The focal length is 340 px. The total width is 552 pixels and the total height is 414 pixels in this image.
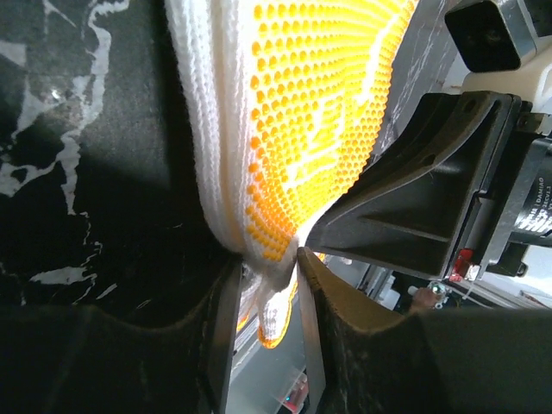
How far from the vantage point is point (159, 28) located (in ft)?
0.225

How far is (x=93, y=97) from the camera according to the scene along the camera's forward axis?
64 millimetres

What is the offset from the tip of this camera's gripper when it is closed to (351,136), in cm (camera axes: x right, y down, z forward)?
(4.0, -5.3, 1.1)

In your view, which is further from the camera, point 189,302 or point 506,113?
point 506,113

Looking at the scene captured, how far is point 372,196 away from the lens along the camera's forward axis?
0.588ft

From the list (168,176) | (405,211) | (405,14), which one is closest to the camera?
(168,176)

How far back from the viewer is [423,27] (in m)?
0.255

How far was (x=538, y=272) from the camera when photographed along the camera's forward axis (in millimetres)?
314

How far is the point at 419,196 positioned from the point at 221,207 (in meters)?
0.122

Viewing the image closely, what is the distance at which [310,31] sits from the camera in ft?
0.300

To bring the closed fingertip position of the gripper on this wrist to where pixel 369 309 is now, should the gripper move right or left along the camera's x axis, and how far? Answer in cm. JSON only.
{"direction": "right", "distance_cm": 2.4}

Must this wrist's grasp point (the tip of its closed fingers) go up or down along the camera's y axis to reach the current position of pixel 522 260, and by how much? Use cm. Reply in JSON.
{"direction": "down", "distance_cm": 2.7}

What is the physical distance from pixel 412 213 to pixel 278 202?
100 millimetres

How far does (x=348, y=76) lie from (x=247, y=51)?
7.2 cm

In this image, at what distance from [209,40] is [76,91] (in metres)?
0.028

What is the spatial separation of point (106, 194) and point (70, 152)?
14 mm

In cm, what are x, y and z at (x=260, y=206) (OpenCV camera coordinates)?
(-0.3, -0.1, 10.5)

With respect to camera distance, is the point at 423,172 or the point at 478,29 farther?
the point at 478,29

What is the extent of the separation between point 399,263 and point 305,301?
102 mm

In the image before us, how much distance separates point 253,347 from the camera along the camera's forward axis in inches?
9.77

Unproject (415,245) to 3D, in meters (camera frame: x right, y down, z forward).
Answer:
(0.081, 0.020, 0.188)

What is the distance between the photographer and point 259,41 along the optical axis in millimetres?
75

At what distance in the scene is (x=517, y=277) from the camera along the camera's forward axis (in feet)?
1.034

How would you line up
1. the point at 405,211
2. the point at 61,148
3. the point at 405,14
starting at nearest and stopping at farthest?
the point at 61,148
the point at 405,14
the point at 405,211

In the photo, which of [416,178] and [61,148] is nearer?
[61,148]

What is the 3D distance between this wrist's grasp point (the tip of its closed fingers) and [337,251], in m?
0.060

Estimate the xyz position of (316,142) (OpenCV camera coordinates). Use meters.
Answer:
(0.016, -0.023, 0.115)
